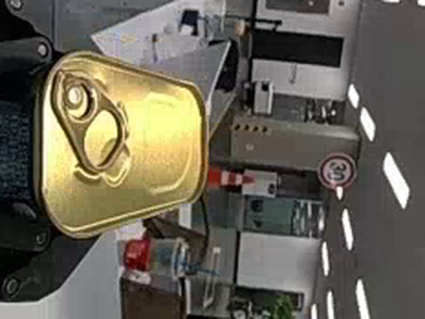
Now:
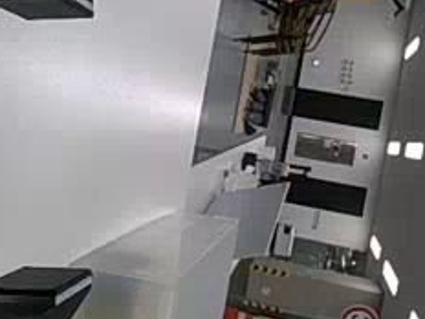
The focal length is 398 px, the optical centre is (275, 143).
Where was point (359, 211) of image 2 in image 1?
[337, 62]
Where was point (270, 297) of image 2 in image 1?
[254, 153]
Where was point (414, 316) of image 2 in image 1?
[390, 157]
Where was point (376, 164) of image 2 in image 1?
[353, 10]
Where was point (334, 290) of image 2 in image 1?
[315, 140]
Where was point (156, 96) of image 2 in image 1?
out of view
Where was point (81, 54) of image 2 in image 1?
out of view
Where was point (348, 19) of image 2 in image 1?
out of view
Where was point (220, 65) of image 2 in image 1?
out of view
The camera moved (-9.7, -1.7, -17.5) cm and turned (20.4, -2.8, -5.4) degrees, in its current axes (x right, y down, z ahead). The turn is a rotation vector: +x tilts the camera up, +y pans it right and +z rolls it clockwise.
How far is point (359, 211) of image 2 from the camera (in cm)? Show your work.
Match in image 1: (337, 62)
Lens distortion: small
Without the rotation = (337, 62) rotated by (-20.4, 2.8, 5.4) degrees = (358, 212)
Parallax in x = 358 − 359 = -1 px, too small to triangulate
Estimated depth ≈ 974.3 cm
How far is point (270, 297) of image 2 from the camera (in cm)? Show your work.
Match in image 1: (254, 153)
Lens distortion: small
Without the rotation = (254, 153) rotated by (-20.4, 2.8, 5.4) degrees = (265, 301)
Parallax in x = 265 − 270 = -5 px, too small to triangulate
Estimated depth ≈ 819.8 cm
